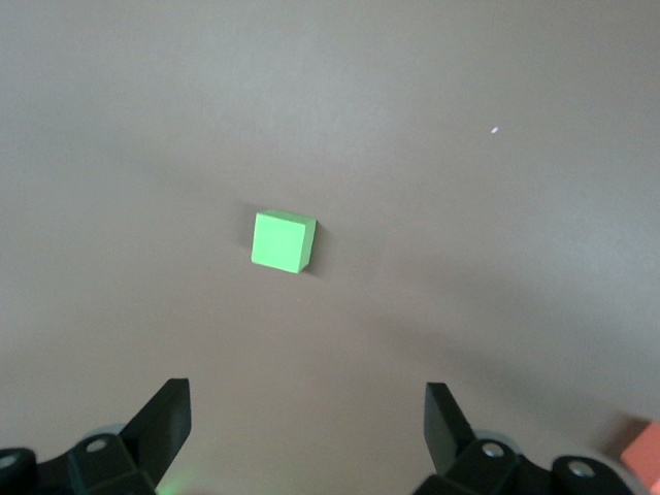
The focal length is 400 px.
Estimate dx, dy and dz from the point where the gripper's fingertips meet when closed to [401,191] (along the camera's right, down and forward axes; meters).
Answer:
(0.095, -0.138, 0.333)

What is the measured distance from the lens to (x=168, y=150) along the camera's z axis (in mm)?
533

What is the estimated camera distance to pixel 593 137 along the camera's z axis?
45.5 centimetres

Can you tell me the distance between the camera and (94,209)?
0.56 metres

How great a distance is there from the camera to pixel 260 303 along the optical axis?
55.2 centimetres

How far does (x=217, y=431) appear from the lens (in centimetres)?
59.7

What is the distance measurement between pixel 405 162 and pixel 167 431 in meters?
0.42

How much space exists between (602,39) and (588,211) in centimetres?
18.9

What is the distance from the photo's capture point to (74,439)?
2.093 ft

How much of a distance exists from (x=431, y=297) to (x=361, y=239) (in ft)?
0.38

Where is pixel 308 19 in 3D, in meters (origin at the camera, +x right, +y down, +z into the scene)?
(-0.029, -0.281, 0.479)

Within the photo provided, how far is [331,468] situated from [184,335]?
289 mm

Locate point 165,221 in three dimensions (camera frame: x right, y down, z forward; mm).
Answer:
(-232, -42, 551)

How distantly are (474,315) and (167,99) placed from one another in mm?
488

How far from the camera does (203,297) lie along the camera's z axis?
563 mm

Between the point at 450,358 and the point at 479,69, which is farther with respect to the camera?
the point at 450,358

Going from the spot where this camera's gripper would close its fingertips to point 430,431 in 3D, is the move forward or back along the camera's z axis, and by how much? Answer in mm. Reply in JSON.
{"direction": "back", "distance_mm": 25}

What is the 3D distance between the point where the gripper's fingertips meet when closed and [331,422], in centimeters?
44.0

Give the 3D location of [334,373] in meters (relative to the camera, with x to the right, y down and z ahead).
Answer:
(0.002, 0.169, 0.553)

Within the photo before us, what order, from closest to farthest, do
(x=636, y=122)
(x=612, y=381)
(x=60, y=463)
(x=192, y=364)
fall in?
(x=60, y=463) < (x=636, y=122) < (x=612, y=381) < (x=192, y=364)

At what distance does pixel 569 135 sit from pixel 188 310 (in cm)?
54.0

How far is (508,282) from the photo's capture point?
49.7 centimetres

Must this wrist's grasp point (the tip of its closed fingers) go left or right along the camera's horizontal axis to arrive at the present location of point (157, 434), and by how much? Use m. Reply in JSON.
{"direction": "left", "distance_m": 0.044}

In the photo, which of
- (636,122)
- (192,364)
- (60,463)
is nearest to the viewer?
(60,463)

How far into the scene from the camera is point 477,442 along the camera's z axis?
0.11m

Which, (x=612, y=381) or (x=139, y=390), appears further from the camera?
(x=139, y=390)

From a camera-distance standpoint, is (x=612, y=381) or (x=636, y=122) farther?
(x=612, y=381)
